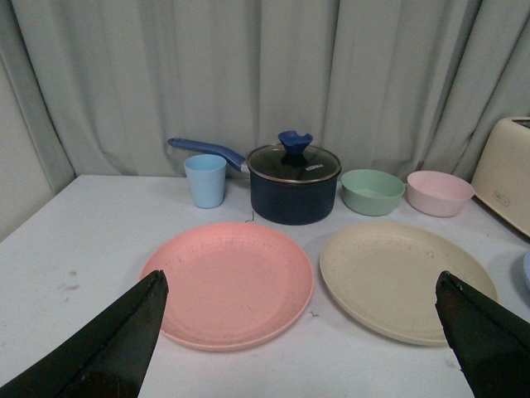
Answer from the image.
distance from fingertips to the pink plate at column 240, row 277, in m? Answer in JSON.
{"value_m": 0.37}
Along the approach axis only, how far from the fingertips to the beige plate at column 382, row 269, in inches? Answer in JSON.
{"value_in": 11}
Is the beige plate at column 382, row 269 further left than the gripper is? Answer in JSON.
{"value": false}
